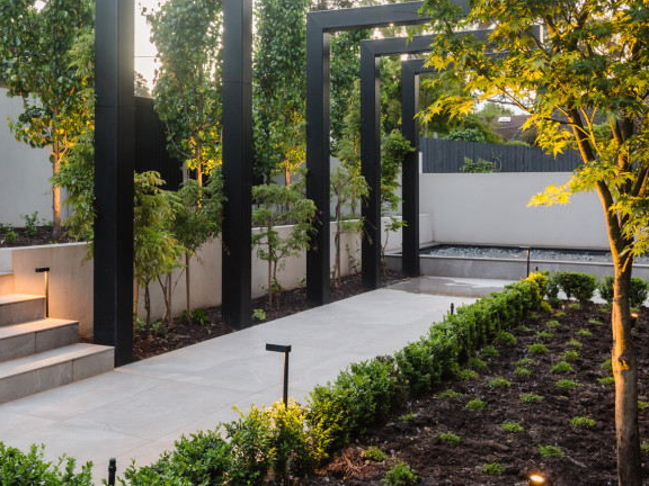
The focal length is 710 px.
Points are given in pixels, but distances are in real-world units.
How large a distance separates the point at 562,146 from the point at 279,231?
801 centimetres

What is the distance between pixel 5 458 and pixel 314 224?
26.4 ft

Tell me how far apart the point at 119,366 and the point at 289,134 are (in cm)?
701

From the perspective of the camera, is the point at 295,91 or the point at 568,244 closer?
the point at 295,91

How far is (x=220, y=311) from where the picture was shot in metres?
10.4

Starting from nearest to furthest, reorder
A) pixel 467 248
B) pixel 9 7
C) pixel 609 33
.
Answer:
pixel 609 33
pixel 9 7
pixel 467 248

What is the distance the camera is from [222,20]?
34.1 ft

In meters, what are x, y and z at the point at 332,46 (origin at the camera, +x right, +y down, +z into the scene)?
(0.17, -3.94, 13.94)

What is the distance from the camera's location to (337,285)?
13274 millimetres

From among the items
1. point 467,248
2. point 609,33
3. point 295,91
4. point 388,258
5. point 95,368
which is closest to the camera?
point 609,33

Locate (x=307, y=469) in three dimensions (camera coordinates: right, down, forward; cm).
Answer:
(-11, 140, 447)

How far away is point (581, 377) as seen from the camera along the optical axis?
22.6ft

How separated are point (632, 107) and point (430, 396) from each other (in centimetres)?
358

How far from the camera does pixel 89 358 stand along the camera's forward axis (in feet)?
22.6

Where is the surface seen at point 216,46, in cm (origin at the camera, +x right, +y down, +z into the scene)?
(-171, -313, 1100)

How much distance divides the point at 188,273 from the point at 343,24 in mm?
4746

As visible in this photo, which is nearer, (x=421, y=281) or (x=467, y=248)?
(x=421, y=281)

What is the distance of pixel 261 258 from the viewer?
1065cm

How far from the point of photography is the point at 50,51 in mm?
8932

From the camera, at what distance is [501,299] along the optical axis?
350 inches

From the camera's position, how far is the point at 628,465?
375cm

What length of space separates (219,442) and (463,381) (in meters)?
3.30
